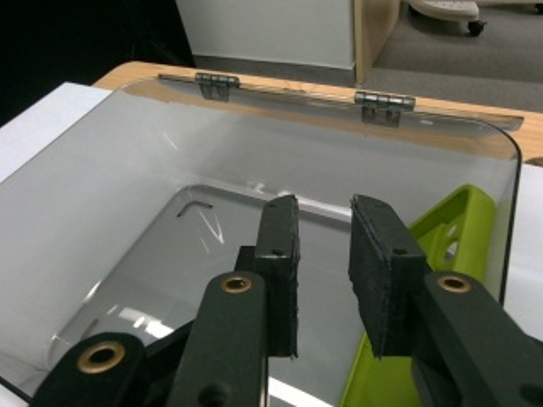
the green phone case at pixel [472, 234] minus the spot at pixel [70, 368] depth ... 9.8 cm
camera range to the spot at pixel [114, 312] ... 24.5 cm
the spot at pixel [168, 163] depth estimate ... 29.3 cm
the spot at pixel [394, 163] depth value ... 20.3 cm
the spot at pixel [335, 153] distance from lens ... 21.9 cm
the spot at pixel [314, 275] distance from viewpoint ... 23.6 cm
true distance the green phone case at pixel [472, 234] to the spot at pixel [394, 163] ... 6.6 cm
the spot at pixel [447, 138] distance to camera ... 17.5 cm
